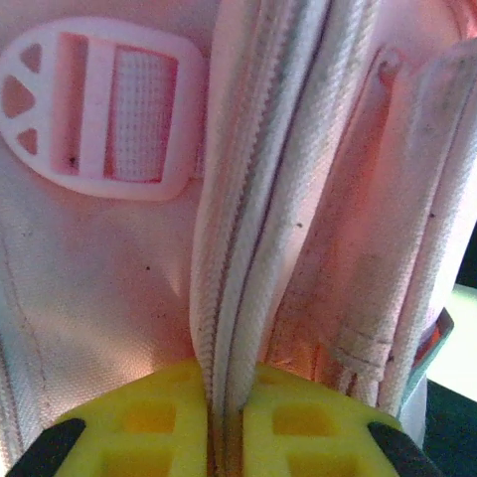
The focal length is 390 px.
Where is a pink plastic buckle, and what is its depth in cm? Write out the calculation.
Location: (98, 99)
Opposite edges: (89, 193), (105, 19)
Size in the image = √((105 − 89)² + (193 − 19)²) = 175 px
Actual size ≈ 3.4 cm
Distance = focal length × actual size ÷ size in the image = 390 × 3.4 ÷ 175 = 7.6 cm
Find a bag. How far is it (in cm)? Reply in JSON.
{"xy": [264, 194], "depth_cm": 6.6}
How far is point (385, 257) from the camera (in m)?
0.083
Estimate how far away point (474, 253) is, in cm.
69.1
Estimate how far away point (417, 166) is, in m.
0.078
